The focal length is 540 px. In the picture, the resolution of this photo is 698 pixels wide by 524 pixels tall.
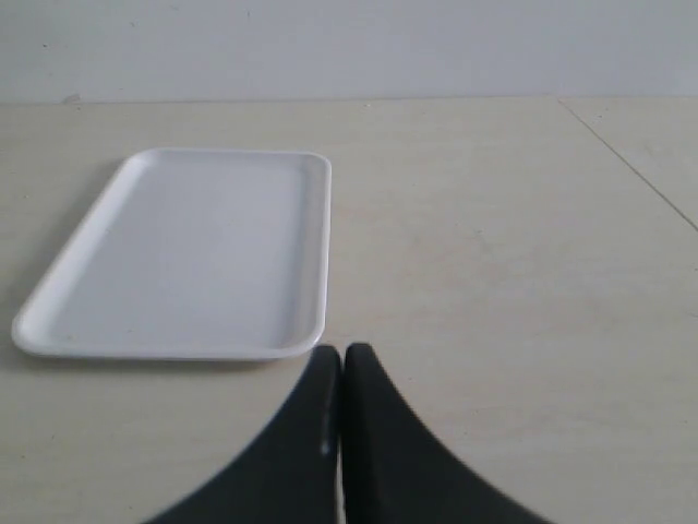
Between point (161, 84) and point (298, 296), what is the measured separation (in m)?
0.379

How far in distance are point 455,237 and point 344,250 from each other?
0.311ft

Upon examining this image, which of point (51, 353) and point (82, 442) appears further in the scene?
point (51, 353)

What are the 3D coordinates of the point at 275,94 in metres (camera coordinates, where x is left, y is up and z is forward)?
(0.087, 0.176, 0.653)

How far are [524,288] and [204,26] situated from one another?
17.38 inches

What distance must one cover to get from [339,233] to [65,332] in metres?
0.210

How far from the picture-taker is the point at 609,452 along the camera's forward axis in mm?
294

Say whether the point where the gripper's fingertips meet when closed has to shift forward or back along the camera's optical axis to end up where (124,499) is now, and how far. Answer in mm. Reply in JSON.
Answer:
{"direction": "forward", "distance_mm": 144}

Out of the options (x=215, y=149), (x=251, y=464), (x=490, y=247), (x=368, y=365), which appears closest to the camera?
(x=251, y=464)

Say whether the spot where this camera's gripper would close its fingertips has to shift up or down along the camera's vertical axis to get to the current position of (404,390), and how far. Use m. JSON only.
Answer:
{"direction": "down", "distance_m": 0.058}

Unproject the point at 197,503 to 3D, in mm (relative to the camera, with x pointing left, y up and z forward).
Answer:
(17, -30, 63)

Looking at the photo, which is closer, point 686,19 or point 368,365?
point 368,365

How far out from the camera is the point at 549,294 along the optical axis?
39.3cm

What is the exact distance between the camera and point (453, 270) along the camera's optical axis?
0.412m

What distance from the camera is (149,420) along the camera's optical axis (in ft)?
0.980

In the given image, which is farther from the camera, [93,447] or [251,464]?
[93,447]

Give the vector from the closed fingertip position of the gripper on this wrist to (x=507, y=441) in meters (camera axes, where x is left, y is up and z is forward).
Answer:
(-0.088, -0.079, 0.176)

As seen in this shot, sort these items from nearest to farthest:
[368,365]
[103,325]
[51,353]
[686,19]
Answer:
[368,365]
[51,353]
[103,325]
[686,19]

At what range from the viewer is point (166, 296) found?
377 mm

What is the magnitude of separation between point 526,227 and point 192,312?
281mm

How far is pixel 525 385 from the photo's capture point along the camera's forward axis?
32.7 cm

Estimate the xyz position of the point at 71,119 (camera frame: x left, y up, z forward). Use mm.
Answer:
(301, 131, 593)

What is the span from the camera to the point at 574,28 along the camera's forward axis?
64.2cm

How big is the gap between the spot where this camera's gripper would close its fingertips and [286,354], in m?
0.215

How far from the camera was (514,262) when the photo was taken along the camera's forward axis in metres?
0.422

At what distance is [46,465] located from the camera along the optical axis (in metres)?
0.276

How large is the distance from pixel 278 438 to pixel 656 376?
33.1cm
